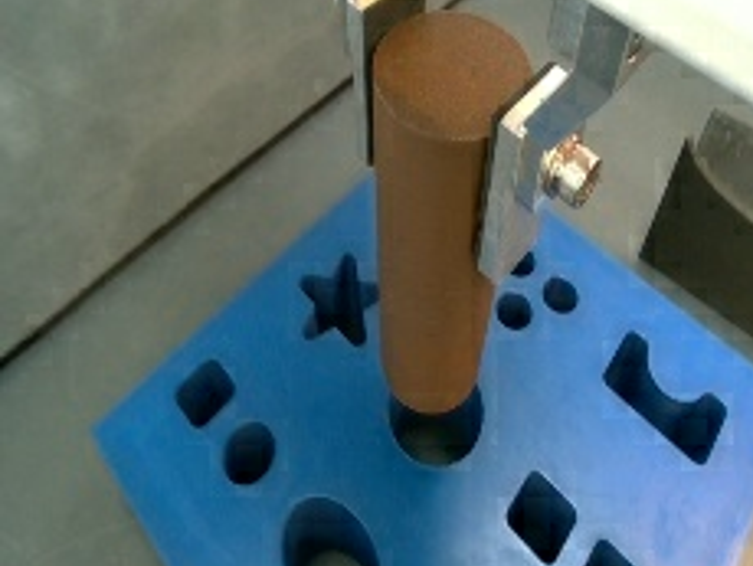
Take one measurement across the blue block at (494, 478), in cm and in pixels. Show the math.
Real span ≈ 27.3 cm
Opposite edges: (122, 405), (748, 528)
Span in the image = √((748 − 122)² + (528 − 405)²) = 638 px
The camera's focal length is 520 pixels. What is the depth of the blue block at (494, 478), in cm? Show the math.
Distance from the camera = focal length × real span / span in the image = 520 × 27.3 / 638 = 22.3 cm
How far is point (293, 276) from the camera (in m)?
0.269
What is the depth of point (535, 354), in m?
0.248
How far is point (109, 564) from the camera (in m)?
0.245
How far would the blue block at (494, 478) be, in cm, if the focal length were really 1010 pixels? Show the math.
Distance from the camera = focal length × real span / span in the image = 1010 × 27.3 / 638 = 43.2 cm
